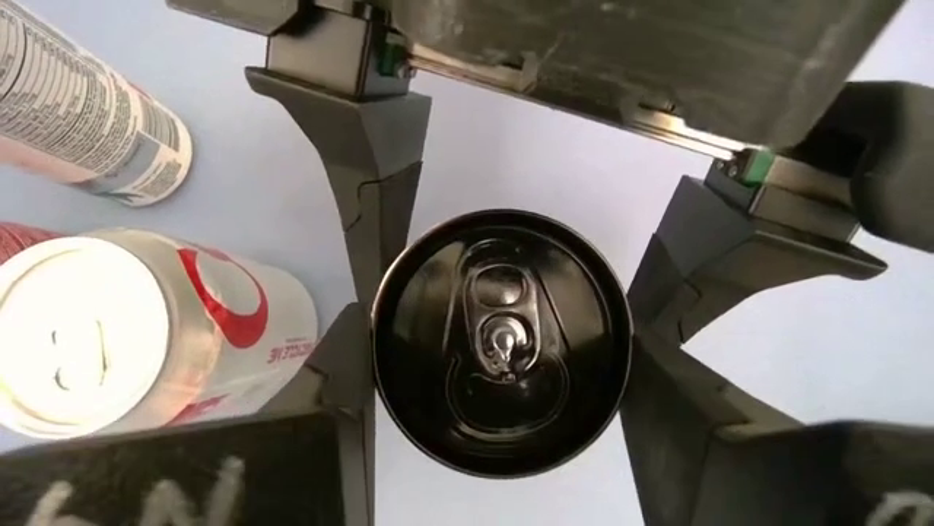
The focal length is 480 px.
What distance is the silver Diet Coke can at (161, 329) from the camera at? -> ~5.0 inches
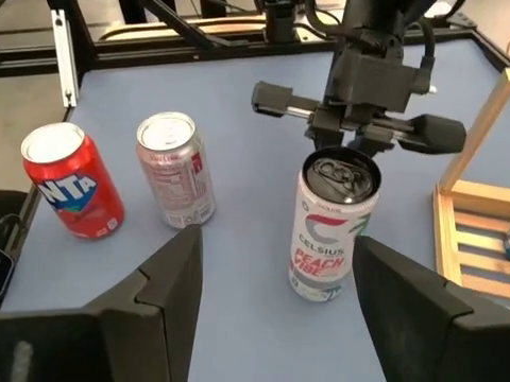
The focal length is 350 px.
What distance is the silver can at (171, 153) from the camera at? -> ~12.4 inches
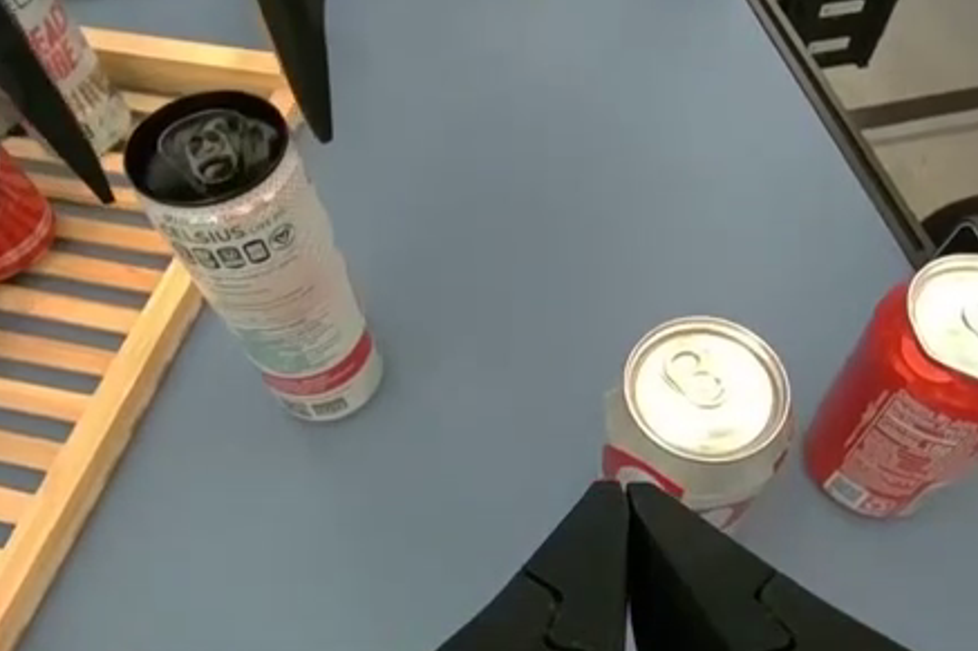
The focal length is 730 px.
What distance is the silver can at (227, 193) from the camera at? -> ~9.3 inches
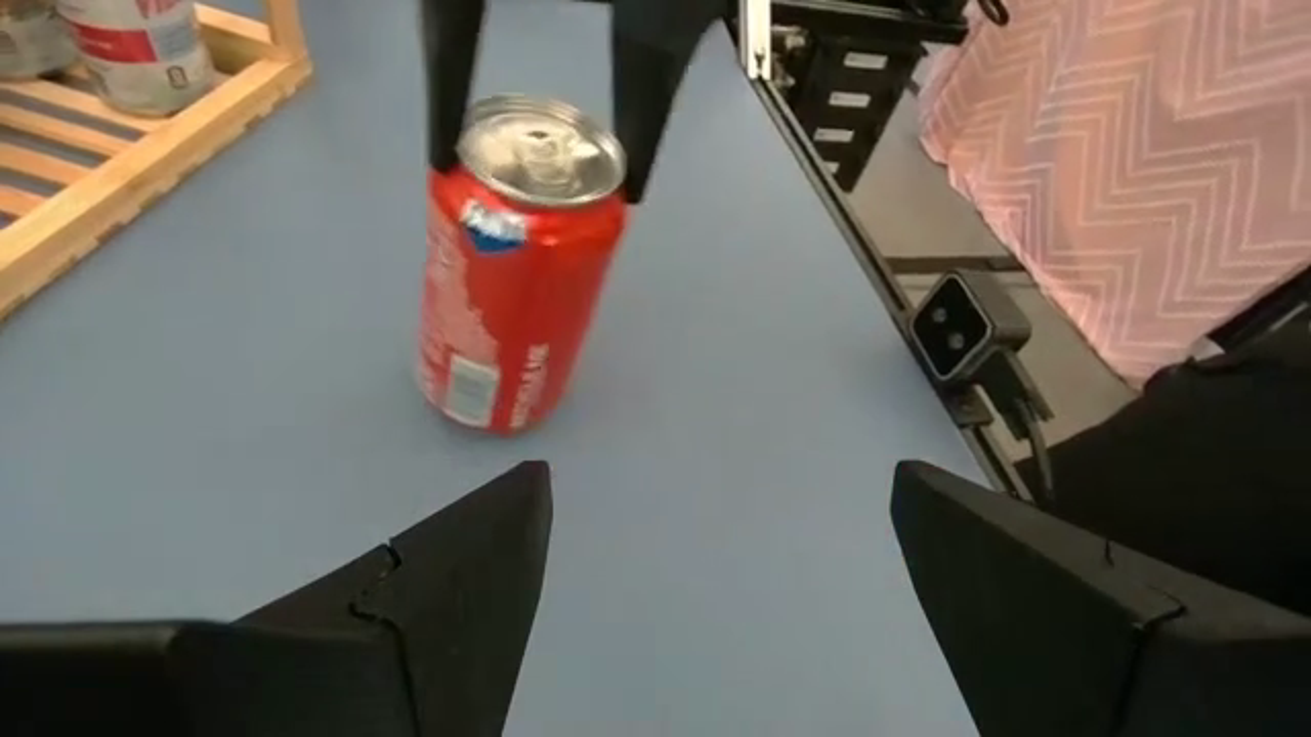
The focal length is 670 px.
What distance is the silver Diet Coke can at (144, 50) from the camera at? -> ~12.6 inches
